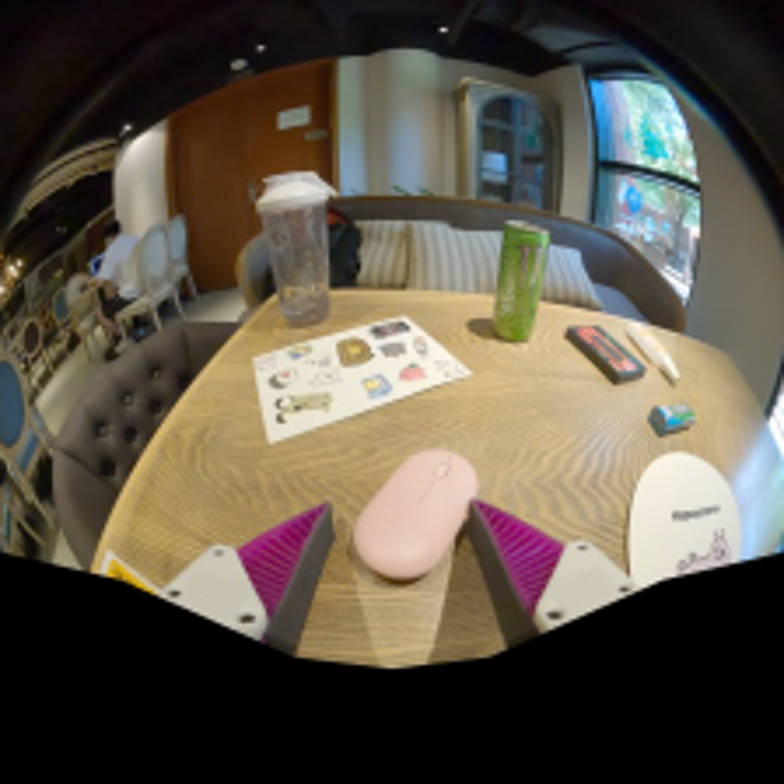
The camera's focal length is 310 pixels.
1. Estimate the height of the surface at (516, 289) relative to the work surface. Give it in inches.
2.8
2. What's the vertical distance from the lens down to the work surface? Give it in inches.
7.8
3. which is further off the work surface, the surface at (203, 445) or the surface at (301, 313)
surface at (301, 313)
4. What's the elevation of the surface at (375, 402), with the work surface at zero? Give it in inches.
0.0
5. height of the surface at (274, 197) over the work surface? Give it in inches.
7.4
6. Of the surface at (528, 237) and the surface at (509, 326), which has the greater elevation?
surface at (528, 237)
